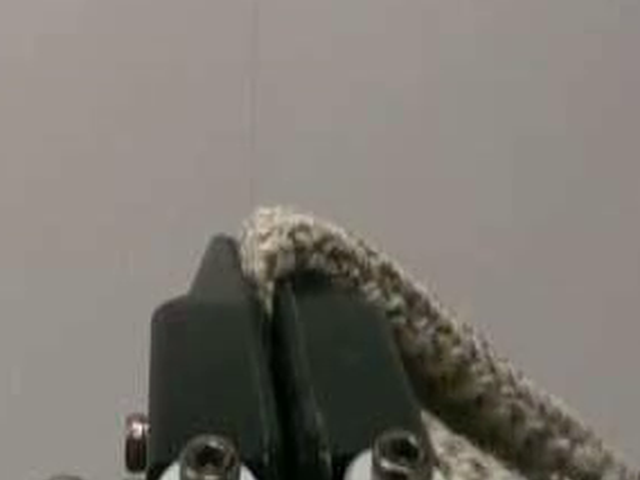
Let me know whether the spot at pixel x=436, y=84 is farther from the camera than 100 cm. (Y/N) N
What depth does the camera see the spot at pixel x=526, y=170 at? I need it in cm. It's about 82.7 cm away.
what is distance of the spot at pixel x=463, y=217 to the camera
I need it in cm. Maybe 80.4 cm.
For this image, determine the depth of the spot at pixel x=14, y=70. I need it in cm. Somewhere near 69.2 cm.
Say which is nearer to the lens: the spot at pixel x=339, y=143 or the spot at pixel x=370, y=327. It looks like the spot at pixel x=370, y=327 is nearer.
